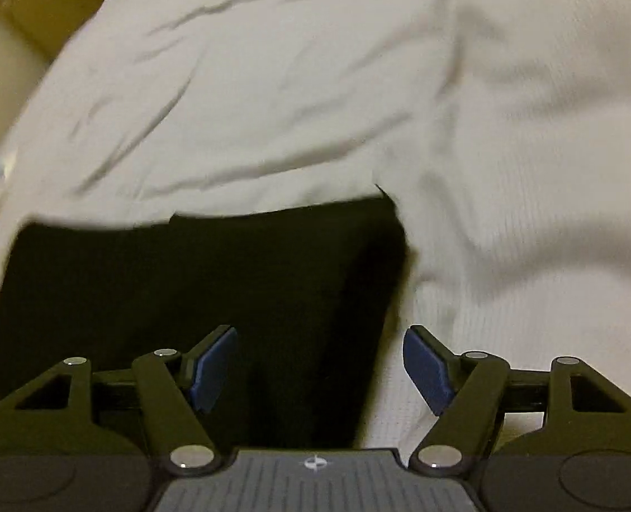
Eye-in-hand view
A string stretched from the surface at (71,397) to the surface at (474,284) would measure 0.16 m.
The Euclidean distance from the surface at (135,148) to the surface at (147,211) measures 0.12 m.
By my estimate, the surface at (125,149) is 0.45 m from the camera.
